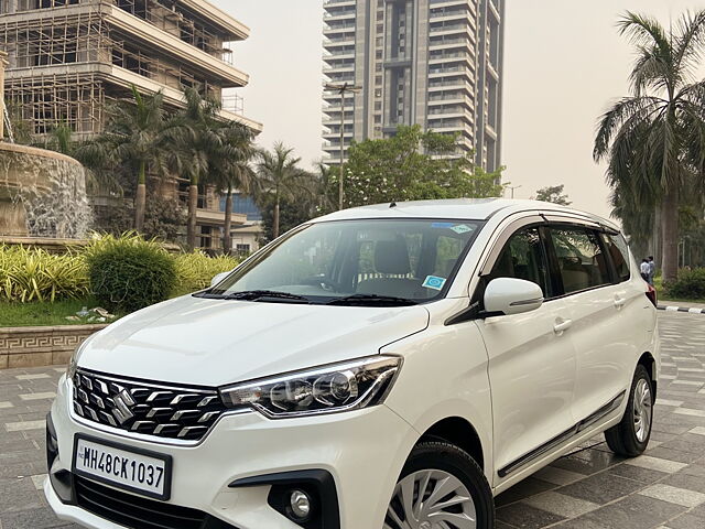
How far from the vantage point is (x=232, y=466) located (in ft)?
7.00

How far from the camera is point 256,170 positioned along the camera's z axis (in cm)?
4650

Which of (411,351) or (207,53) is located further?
(207,53)

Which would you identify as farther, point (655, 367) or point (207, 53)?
point (207, 53)

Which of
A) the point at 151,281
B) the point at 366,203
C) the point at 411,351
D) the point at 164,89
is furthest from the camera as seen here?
the point at 164,89

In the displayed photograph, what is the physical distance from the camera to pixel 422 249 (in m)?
3.28

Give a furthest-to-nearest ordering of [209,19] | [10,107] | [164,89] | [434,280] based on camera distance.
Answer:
1. [209,19]
2. [164,89]
3. [10,107]
4. [434,280]

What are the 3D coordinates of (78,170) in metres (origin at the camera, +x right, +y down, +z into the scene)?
(-6.66, -2.29, 16.02)

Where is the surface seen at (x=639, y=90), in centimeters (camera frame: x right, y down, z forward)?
(1012, -612, 2322)

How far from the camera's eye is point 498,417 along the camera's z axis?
9.45ft

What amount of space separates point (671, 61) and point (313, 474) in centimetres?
2490

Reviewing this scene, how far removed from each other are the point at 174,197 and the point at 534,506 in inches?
2057

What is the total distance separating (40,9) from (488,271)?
194 feet

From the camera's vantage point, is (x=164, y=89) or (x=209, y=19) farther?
(x=209, y=19)

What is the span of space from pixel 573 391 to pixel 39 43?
59150 millimetres

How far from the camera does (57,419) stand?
8.81ft

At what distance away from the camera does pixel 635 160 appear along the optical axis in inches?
898

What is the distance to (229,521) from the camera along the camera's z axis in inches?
83.0

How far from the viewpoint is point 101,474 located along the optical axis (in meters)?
2.38

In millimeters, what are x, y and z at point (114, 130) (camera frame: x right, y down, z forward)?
(-13135, -7371, 36250)

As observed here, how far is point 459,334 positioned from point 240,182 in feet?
127

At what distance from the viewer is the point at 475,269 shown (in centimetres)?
303

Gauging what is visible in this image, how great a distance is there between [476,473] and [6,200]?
13763mm
